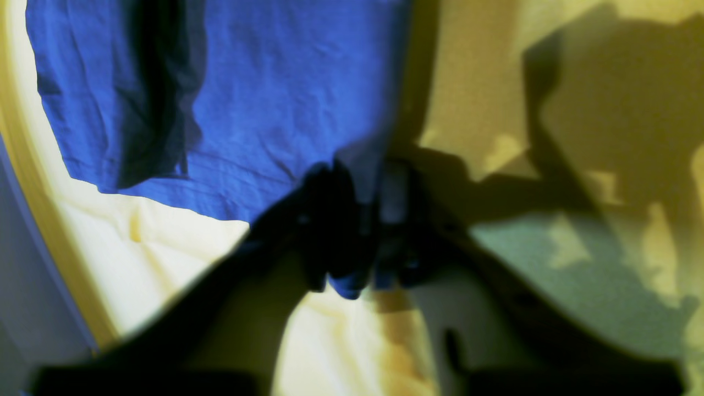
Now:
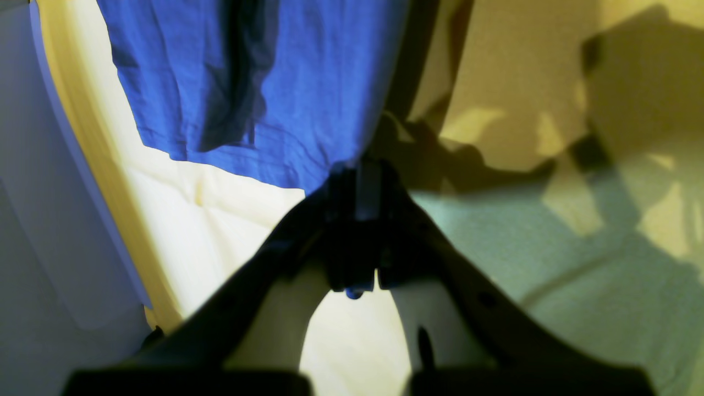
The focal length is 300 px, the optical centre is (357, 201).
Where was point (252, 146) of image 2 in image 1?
[185, 176]
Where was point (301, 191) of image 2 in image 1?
[242, 223]
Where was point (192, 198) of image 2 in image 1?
[129, 234]
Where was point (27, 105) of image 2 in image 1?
out of view
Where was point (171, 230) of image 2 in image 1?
[110, 268]
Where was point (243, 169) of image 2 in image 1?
[180, 201]
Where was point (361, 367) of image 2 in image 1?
out of view
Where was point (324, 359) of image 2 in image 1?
out of view
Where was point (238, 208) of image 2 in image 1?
[177, 243]
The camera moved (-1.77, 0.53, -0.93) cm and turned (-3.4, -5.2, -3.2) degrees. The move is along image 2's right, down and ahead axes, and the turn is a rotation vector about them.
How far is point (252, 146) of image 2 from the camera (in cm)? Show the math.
In image 1: (185, 176)
Lens distortion: small
Corrected for the turn = (185, 176) rotated by (3.4, 5.2, 3.2) degrees = (220, 151)
Disparity in x = 220 - 252 = -32 px
Pixels from centre = 220 - 357 = -137 px
Depth = (focal length * move right - pixels from centre * move ahead) / disparity = (300 * (-1.77) - (-137) * (-0.93)) / (-32) = (-531 - 127.41) / (-32) = -658.41 / (-32) = 20.6 cm
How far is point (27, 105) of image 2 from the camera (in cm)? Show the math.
In image 1: out of view, so can't triangulate
Depth ~ 40.9 cm
